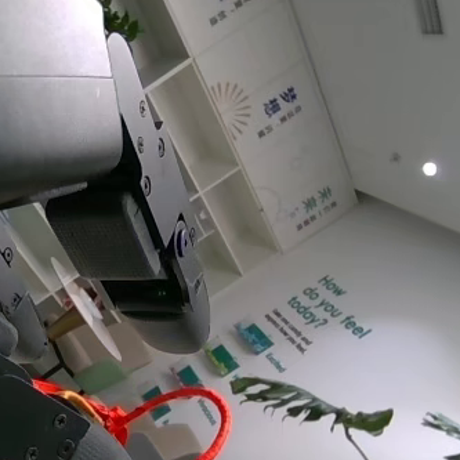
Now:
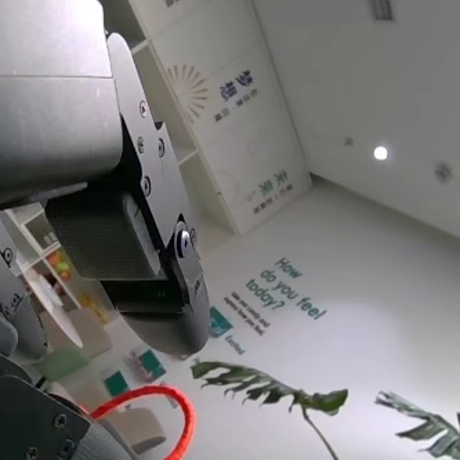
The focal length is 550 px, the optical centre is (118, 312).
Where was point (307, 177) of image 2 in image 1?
[352, 194]
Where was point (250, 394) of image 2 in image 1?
[290, 411]
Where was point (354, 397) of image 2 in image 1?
[399, 417]
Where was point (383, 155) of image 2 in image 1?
[432, 171]
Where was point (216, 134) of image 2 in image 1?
[259, 151]
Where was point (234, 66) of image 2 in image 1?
[278, 83]
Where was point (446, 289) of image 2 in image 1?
out of view
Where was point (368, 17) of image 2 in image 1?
[415, 31]
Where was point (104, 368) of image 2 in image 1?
[142, 382]
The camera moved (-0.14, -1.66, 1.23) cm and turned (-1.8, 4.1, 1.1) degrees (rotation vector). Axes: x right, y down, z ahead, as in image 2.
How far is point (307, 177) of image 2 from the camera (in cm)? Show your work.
Same point in image 1: (352, 194)
Lens distortion: small
Corrected for the turn = (352, 194) rotated by (1.8, -4.1, -1.1) degrees = (306, 175)
Shift in y = 175 - 177 = -2 px, too small to triangulate
Depth: about 410.7 cm
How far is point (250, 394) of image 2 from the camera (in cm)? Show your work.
Same point in image 1: (290, 411)
Lens distortion: small
Corrected for the turn = (290, 411) rotated by (1.8, -4.1, -1.1) degrees = (249, 389)
Shift in y = 389 - 394 = -5 px, too small to triangulate
Depth: about 210.0 cm
